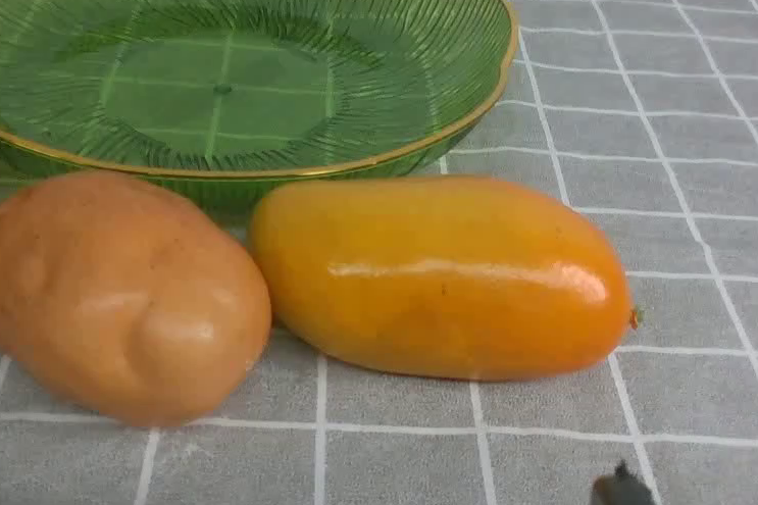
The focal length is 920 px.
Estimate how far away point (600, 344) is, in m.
0.278
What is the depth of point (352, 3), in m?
0.453
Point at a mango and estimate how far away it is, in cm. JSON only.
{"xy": [441, 276], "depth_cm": 26.5}
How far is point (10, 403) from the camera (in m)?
0.278
